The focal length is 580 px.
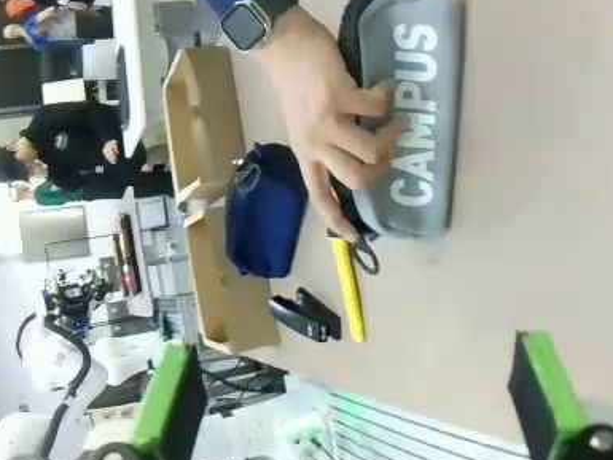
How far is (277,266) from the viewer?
822mm

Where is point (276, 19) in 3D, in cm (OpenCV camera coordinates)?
(-2.5, -16.8, 43.6)

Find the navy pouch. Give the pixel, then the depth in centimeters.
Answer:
(265, 214), 75.2 centimeters

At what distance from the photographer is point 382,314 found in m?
0.61

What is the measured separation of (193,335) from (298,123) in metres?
2.32

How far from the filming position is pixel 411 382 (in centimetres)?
57.3

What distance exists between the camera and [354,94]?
0.43 m

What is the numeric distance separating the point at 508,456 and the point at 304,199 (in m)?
0.42

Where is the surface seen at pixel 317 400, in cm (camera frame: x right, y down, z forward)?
(2.2, 35.6, 116.1)

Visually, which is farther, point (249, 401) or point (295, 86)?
point (249, 401)

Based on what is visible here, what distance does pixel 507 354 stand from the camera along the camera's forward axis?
0.43 metres

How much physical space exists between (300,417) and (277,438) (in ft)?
0.21

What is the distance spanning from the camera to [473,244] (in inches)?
17.91

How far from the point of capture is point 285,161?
709 mm

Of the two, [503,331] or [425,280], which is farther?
[425,280]

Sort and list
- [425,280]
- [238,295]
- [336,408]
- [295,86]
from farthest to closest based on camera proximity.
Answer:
1. [336,408]
2. [238,295]
3. [425,280]
4. [295,86]

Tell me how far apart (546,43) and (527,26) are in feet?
0.07

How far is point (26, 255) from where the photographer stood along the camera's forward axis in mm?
5502
